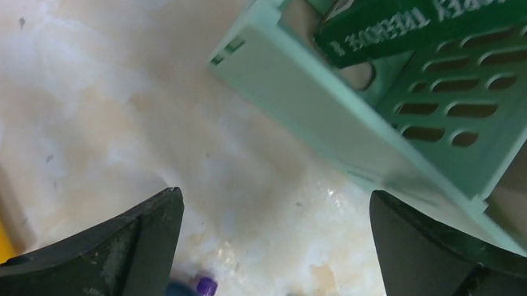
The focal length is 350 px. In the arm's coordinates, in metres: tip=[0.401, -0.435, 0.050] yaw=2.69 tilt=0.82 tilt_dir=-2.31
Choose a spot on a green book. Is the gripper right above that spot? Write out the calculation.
Green book: at (410, 6)
Where the gripper would land: (258, 188)
Offset right in the picture ≈ 0.030 m
Offset up in the picture ≈ 0.069 m
Picture right, in the arm's axes = (cos(yaw), sin(yaw)) = (cos(2.69), sin(2.69)) = (-0.900, 0.436)
Picture up, in the arm's axes = (-sin(yaw), cos(yaw)) = (-0.436, -0.900)
Move = offset right · picture right + offset up · picture up = 0.030 · (-0.900, 0.436) + 0.069 · (-0.436, -0.900) = (-0.057, -0.049) m
Target = tip + move = (0.401, -0.435) + (-0.057, -0.049) = (0.344, -0.484) m
Distance to move = √((-0.057)² + (-0.049)²) = 0.075 m
Lined up (within 0.02 m)? 0.075 ≥ 0.02, so no
